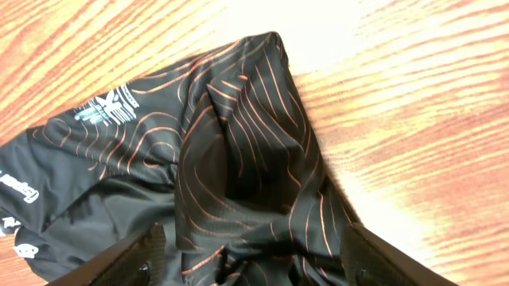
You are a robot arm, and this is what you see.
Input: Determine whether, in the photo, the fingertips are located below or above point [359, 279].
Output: above
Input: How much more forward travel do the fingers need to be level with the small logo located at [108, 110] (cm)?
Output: 14.4 centimeters
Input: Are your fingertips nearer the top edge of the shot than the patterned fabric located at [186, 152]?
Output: no
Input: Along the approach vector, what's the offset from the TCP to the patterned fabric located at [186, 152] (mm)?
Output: 108 millimeters
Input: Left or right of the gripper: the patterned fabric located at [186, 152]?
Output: left
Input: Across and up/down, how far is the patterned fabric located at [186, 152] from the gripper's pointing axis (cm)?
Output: 5.2 centimeters to the left and 2.0 centimeters down
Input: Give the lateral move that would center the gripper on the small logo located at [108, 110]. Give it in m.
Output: 0.127 meters to the left
